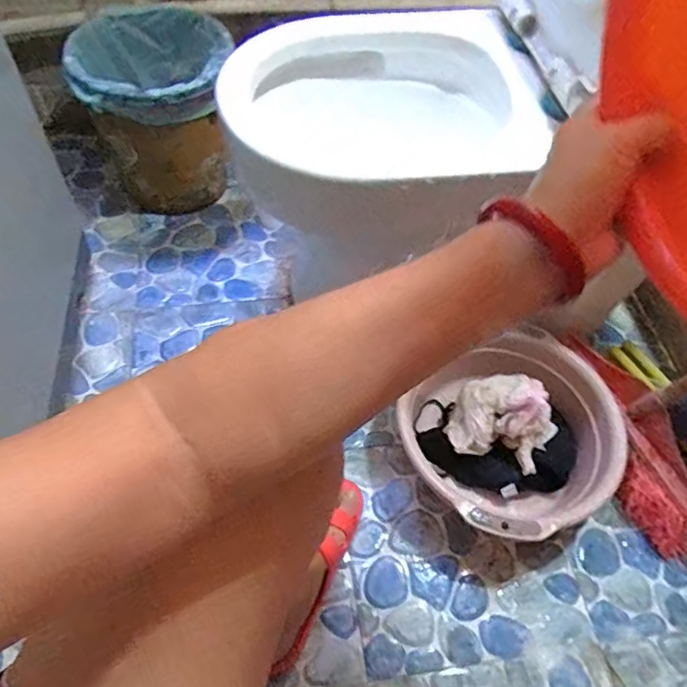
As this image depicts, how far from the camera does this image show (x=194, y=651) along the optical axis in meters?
0.373

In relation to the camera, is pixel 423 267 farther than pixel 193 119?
No

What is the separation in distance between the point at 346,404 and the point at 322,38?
64.1cm

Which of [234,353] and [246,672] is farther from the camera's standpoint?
[246,672]

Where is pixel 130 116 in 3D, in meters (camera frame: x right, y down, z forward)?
(-0.331, -0.353, 0.892)

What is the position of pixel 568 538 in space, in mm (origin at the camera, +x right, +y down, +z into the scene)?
(310, 268, 787)

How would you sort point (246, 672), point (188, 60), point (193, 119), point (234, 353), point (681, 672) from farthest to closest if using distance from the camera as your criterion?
point (188, 60)
point (193, 119)
point (681, 672)
point (246, 672)
point (234, 353)

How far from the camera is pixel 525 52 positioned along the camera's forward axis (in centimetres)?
73.9

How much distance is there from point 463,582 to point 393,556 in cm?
9.5

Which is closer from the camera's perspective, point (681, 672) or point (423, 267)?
point (423, 267)

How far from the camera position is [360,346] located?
29.7 centimetres

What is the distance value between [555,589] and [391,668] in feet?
0.784

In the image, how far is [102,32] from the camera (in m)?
0.939

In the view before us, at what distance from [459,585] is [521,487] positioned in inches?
6.17

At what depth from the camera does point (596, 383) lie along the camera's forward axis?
30.19 inches

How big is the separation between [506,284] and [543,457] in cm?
54.8

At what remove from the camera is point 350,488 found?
2.538ft

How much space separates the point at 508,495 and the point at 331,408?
1.885 feet

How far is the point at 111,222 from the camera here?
3.464 ft

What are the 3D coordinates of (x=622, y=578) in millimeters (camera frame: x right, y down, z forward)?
(373, 314, 763)

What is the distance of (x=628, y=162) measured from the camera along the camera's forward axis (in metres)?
0.306

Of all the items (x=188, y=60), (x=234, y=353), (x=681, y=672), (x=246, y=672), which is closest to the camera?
(x=234, y=353)

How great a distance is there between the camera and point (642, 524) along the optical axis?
2.528 feet
